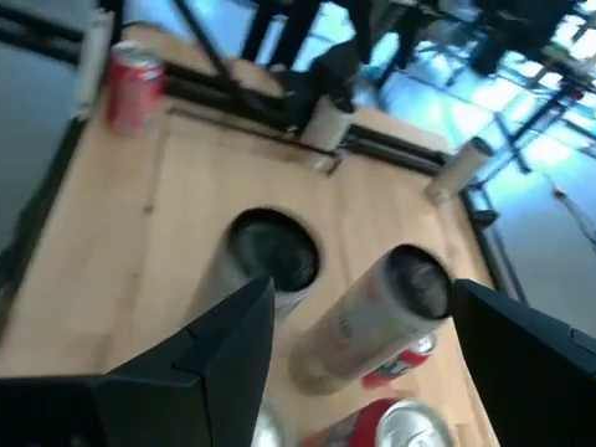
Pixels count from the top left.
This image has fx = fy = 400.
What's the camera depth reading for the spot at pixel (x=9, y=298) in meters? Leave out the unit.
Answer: 0.41
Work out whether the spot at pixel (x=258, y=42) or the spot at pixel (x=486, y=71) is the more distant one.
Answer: spot at pixel (x=486, y=71)
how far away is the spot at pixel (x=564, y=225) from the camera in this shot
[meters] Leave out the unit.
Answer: 2.92
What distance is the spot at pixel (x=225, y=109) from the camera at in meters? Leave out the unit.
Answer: 0.74
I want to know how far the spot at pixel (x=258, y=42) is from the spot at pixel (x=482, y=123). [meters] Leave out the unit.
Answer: 2.49
